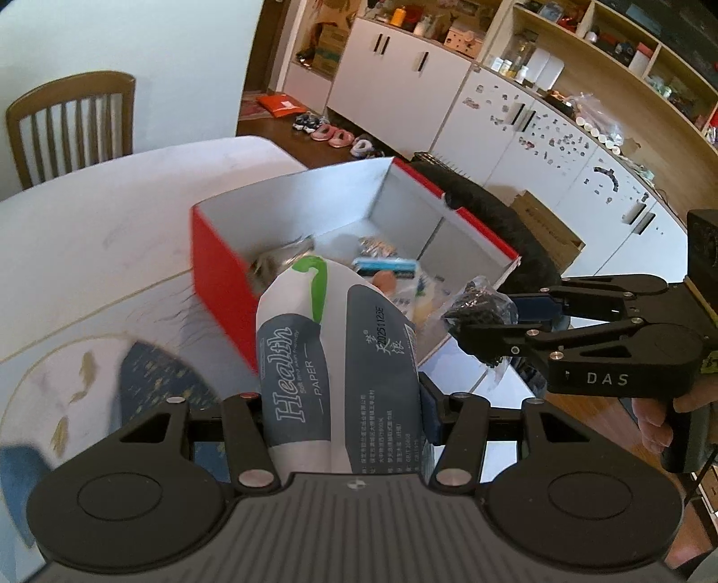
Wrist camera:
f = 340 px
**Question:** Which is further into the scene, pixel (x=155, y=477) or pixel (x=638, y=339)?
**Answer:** pixel (x=638, y=339)

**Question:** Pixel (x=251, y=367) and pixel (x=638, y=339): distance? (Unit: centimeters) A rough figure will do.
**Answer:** 29

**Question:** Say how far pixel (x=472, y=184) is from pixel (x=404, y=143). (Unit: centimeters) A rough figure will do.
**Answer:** 158

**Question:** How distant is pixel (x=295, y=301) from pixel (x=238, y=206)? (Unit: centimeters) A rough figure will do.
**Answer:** 21

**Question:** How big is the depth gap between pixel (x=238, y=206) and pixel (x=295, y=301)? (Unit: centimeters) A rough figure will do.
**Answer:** 17

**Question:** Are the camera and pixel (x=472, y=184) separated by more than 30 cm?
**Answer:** yes

